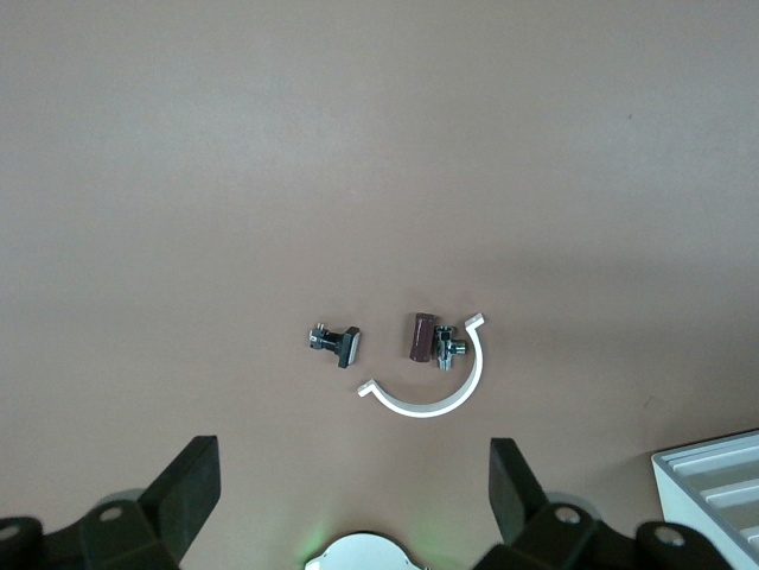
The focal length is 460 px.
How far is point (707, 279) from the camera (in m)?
0.60
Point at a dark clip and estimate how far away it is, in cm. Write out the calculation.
Position in the image: (345, 344)
Edge pixels: (310, 343), (356, 348)
Size in pixels = sqrt((356 - 310)^2 + (348 - 343)^2) = 46 px
Real size: about 6.5 cm
Distance = focal length * real size / size in pixels = 460 * 6.5 / 46 = 65.0 cm
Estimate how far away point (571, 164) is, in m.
0.57
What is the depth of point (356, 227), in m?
0.60
